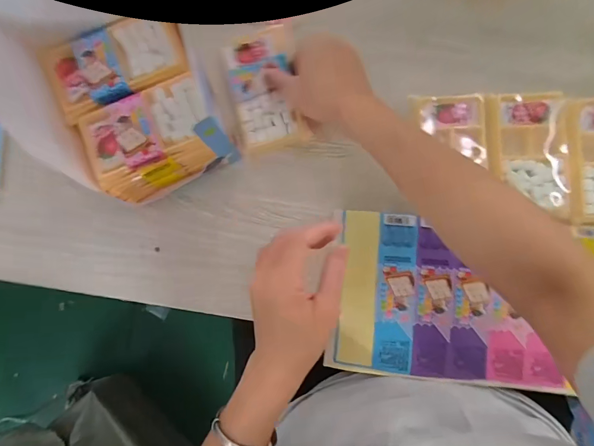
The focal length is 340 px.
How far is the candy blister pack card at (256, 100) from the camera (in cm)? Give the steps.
Opposite edges: (254, 32), (280, 148)
Real size ≈ 13.5 cm
Size in the image = √((280 − 254)² + (148 − 32)²) = 119 px
Depth = focal length × real size / size in the image = 340 × 13.5 / 119 = 38.6 cm
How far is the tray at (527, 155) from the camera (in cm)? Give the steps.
Opposite edges: (555, 91), (562, 219)
Real size ≈ 13.3 cm
Size in the image = √((562 − 555)² + (219 − 91)²) = 128 px
Depth = focal length × real size / size in the image = 340 × 13.3 / 128 = 35.3 cm
